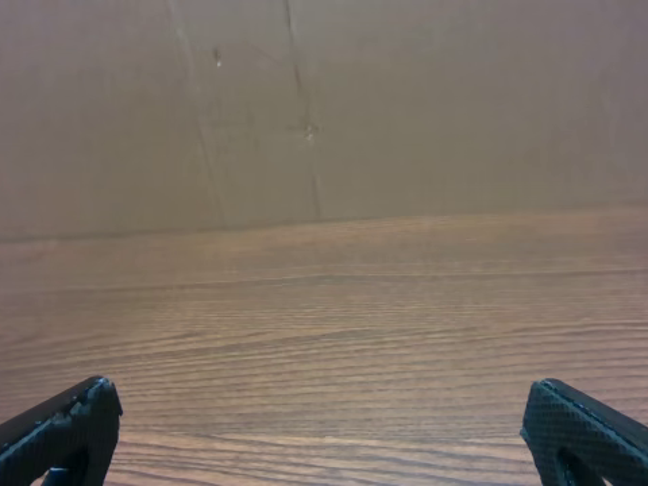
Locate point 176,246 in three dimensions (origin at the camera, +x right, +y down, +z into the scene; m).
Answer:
(-0.214, 0.005, 0.634)

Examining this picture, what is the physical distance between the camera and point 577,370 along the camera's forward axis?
331mm

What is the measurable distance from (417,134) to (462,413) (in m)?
0.370

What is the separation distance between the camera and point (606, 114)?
53.0 cm

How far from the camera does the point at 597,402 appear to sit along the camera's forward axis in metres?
0.078

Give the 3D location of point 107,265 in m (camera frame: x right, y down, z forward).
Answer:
(-0.302, 0.031, 0.607)

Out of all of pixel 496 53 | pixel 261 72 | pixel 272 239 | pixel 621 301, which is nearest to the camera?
pixel 621 301

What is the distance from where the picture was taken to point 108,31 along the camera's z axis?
55.8 centimetres

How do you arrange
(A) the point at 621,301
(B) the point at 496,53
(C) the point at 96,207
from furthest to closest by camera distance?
(C) the point at 96,207 > (B) the point at 496,53 > (A) the point at 621,301

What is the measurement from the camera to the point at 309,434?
31.1 cm

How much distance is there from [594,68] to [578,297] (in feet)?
0.936

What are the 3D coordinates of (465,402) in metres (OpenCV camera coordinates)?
(0.103, 0.116, 0.319)

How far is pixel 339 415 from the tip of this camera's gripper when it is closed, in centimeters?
24.6

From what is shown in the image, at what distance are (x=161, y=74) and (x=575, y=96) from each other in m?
0.523

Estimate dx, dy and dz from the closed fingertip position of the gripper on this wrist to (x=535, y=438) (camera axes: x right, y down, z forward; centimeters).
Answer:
(4.5, 0.7, -0.3)

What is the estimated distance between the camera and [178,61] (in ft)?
1.849

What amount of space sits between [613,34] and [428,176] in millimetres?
258

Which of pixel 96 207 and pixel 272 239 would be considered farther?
pixel 96 207

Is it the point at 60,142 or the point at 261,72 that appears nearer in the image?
the point at 261,72

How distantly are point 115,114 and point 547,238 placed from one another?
0.591 meters

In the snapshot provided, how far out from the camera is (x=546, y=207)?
590 mm

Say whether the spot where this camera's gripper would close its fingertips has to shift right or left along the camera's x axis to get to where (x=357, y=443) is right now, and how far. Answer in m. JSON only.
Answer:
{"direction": "right", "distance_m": 0.023}

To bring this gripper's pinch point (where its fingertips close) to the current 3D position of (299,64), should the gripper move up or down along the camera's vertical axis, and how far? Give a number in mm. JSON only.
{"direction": "up", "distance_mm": 259}

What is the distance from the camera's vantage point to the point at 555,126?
0.544 metres

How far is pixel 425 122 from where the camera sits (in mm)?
561

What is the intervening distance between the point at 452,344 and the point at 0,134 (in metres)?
0.700

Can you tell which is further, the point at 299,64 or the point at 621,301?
the point at 299,64
